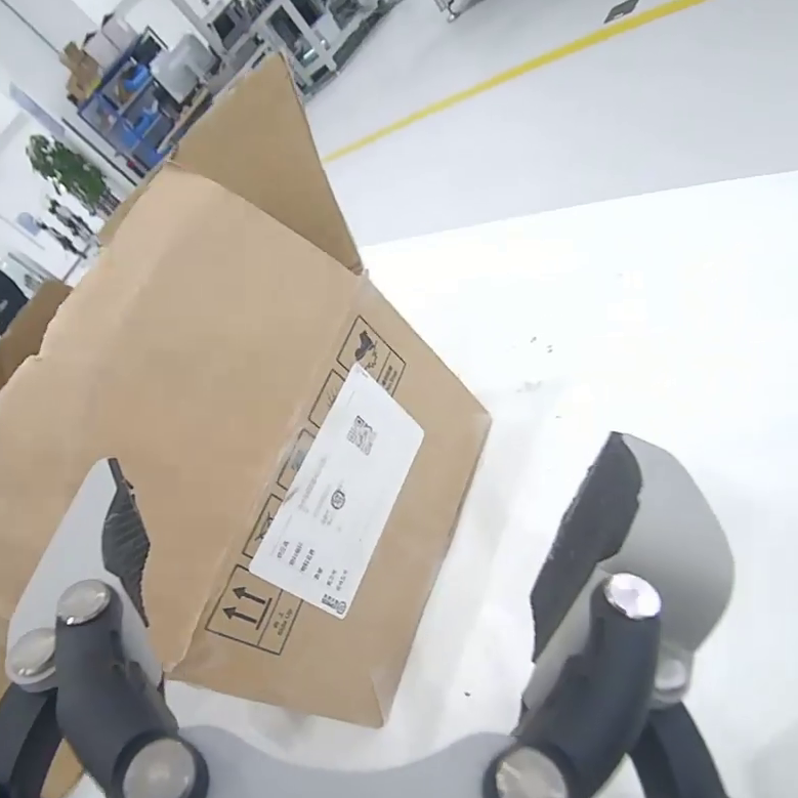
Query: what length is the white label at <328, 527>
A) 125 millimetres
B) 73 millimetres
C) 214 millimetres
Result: A
